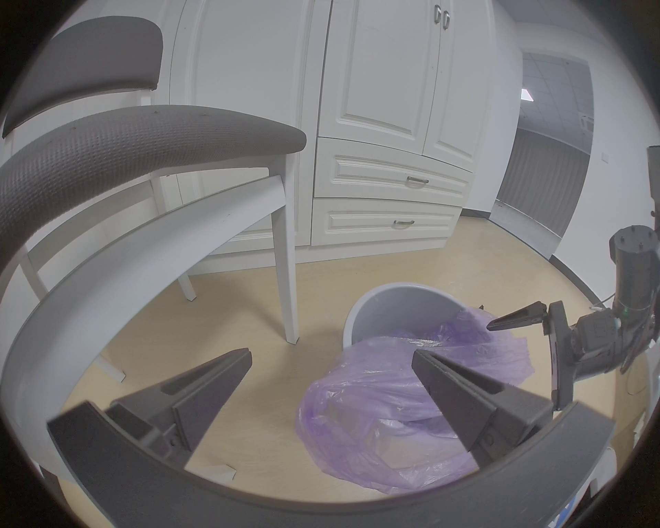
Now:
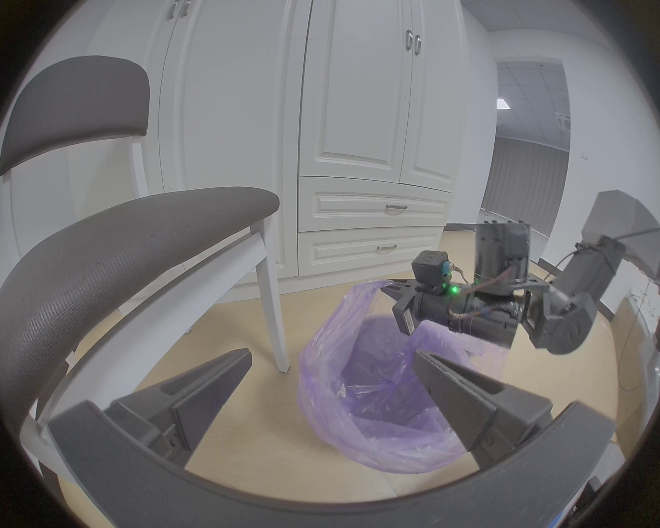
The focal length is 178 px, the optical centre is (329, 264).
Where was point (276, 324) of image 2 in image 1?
[289, 288]
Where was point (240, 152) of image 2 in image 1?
[257, 108]
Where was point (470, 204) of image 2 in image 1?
[487, 191]
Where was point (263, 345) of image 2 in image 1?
[270, 314]
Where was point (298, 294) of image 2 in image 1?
[309, 264]
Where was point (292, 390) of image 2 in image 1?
[300, 363]
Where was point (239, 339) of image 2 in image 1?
[247, 309]
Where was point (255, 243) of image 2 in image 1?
[274, 187]
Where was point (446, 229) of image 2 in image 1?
[462, 213]
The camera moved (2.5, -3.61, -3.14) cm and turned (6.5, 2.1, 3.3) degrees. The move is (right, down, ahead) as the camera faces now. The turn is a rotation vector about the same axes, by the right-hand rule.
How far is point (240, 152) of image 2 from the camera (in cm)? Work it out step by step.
Same point in image 1: (257, 108)
Lens distortion: too large to triangulate
Estimated depth ~ 40.8 cm
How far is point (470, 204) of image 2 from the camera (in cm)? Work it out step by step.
Same point in image 1: (487, 191)
Lens distortion: too large to triangulate
Estimated depth ~ 169.7 cm
